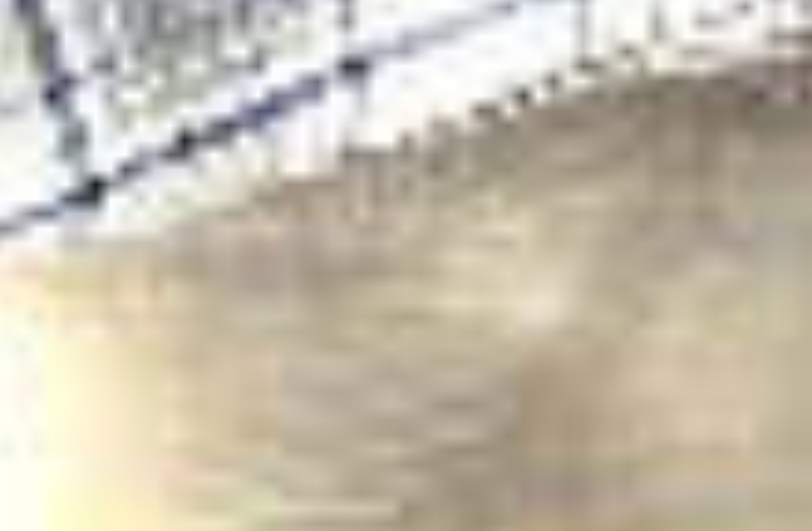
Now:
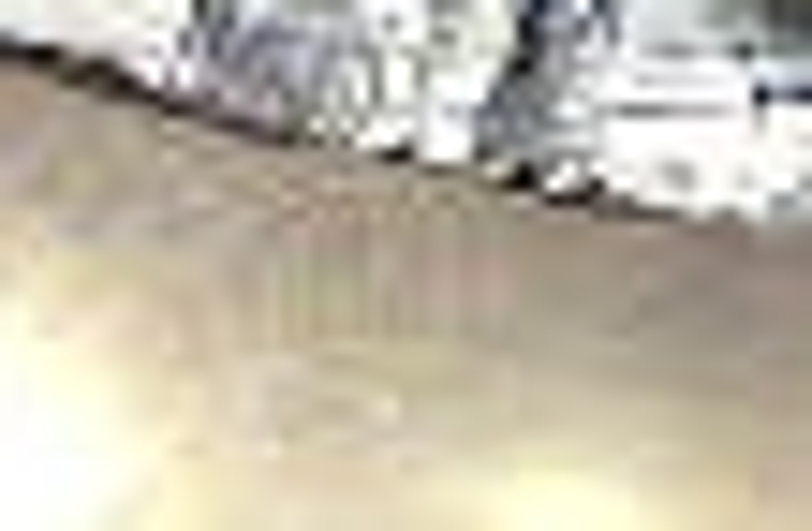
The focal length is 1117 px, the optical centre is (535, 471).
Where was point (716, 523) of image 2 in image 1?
out of view
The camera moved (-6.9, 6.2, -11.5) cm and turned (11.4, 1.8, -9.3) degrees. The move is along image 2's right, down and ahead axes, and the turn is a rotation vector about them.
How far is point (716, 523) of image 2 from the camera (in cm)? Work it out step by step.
Same point in image 1: out of view, so can't triangulate
Depth: about 29.4 cm
